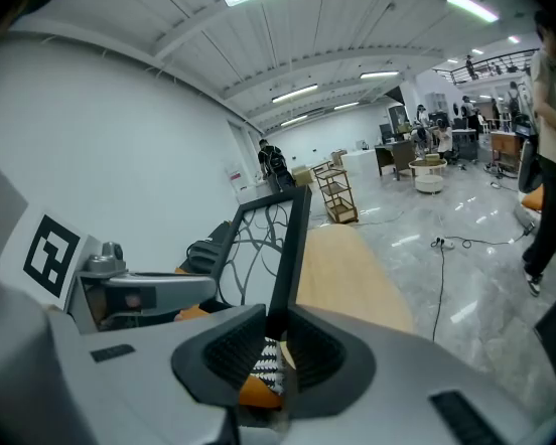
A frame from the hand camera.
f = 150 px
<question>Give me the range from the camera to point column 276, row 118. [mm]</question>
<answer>4900 mm</answer>
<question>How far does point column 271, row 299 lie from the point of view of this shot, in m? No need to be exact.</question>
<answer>0.10 m</answer>
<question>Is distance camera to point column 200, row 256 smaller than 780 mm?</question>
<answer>no</answer>
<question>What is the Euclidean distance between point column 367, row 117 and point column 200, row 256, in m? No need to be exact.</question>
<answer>6.52 m</answer>
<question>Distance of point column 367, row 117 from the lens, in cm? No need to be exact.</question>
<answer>445 cm</answer>
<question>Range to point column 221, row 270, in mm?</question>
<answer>155 mm</answer>
